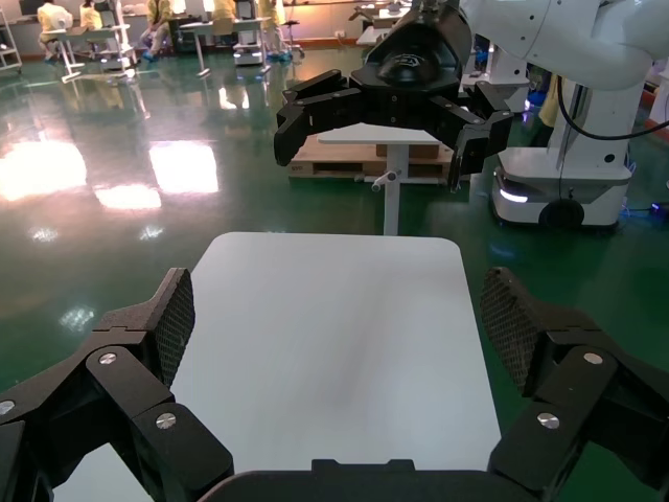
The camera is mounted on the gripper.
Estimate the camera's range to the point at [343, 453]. 550mm
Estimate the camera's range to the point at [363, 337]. 726mm
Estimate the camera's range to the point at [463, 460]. 553mm
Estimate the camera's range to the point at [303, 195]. 2802mm
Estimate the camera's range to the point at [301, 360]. 680mm
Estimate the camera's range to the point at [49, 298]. 1932mm
